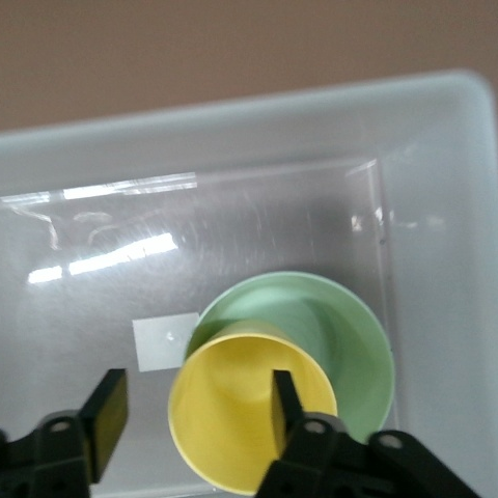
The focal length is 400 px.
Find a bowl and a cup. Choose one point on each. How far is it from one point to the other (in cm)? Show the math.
Bowl: at (350, 337), depth ≈ 25.1 cm
Cup: at (236, 425), depth ≈ 23.3 cm
Difference across the image ≈ 8.6 cm
Depth difference = 25.1 - 23.3 = 1.8 cm
Straight-line distance = sqrt(difference across the image^2 + depth difference^2) = sqrt(8.6^2 + 1.8^2) = 8.8 cm
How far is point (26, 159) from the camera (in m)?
0.201
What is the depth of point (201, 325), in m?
0.235
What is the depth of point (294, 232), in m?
0.270
